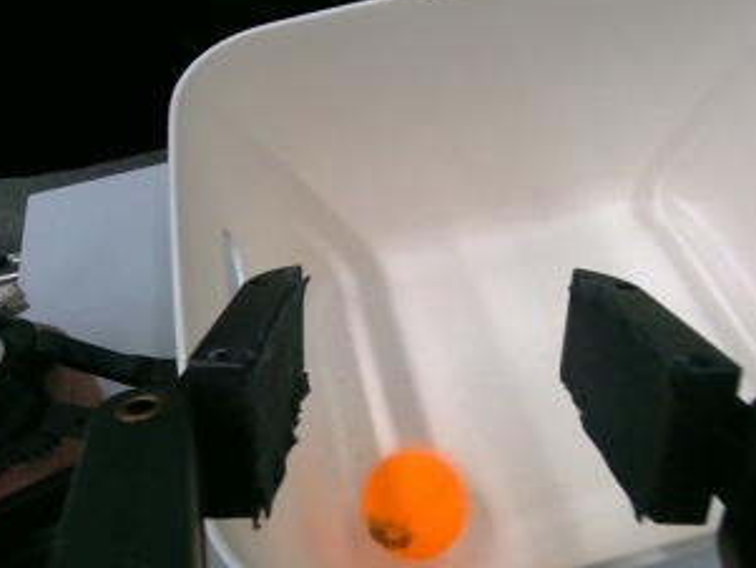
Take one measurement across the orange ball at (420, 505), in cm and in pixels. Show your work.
Physical span: about 4.5 cm
Opposite edges: (362, 505), (468, 505)
Span in pixels = 468 - 362 = 106 px
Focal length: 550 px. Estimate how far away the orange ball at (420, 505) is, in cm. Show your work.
Depth = focal length * physical span / span in pixels = 550 * 4.5 / 106 = 23.3 cm
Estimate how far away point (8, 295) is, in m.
0.18
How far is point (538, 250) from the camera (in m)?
0.30
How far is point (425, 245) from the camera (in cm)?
30.4
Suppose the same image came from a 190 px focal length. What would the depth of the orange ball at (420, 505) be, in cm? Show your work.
Depth = focal length * physical span / span in pixels = 190 * 4.5 / 106 = 8.1 cm
